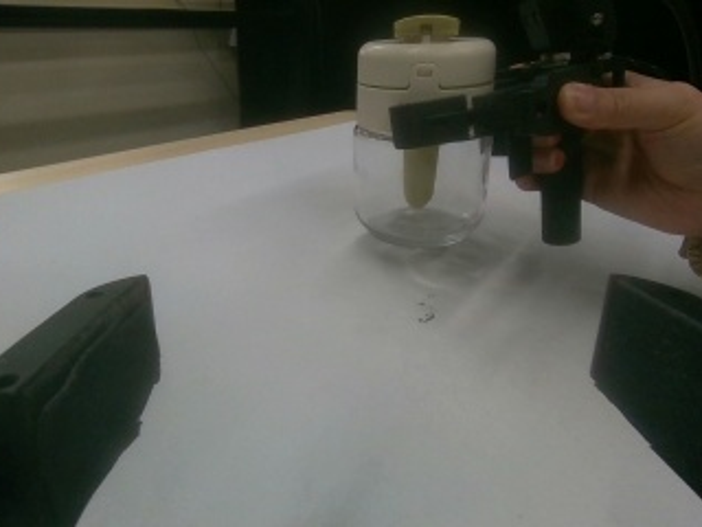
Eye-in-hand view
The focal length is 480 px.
When pixel [501, 486] and the jar at [426, 80] are compared by camera distance, the farther is the jar at [426, 80].
The estimated depth of pixel [198, 82] from the camera is 171.9 cm.
The picture puts pixel [119, 258] at a depth of 29.1 cm.
A string stretched from pixel [198, 82] to the jar at [426, 80] would measure 167.9 cm.
